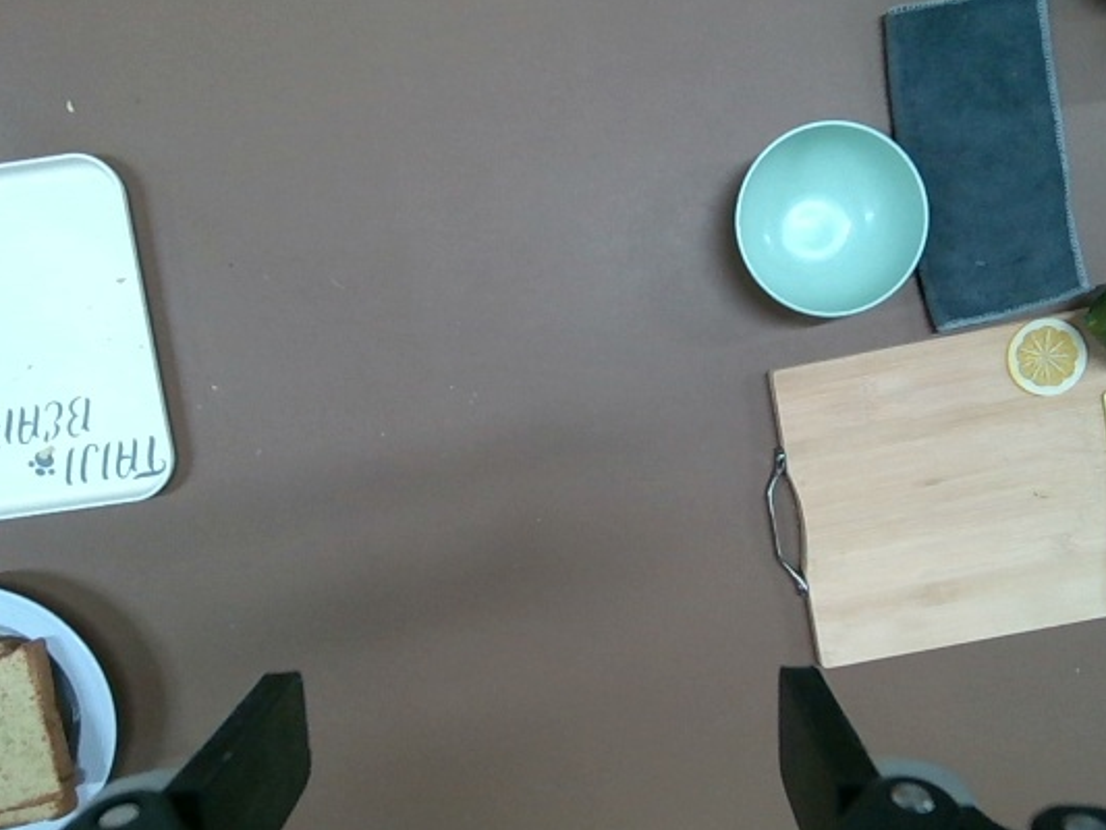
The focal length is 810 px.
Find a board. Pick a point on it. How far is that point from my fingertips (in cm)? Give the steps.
Where the fingertips would meet: pixel (545, 681), depth ≈ 16.4 cm
Board: pixel (965, 513), depth ≈ 60.8 cm
Forward = object depth - fingertip depth = 60.8 - 16.4 = 44.4 cm
Right of the fingertips ≈ 29.1 cm
Down from the fingertips ≈ 3.5 cm
Total distance = √(forward² + right² + down²) = √(44.4² + 29.1² + 3.5²) = 53.2 cm
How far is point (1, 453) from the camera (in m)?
0.621
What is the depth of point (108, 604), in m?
0.634
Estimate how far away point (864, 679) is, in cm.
62.8
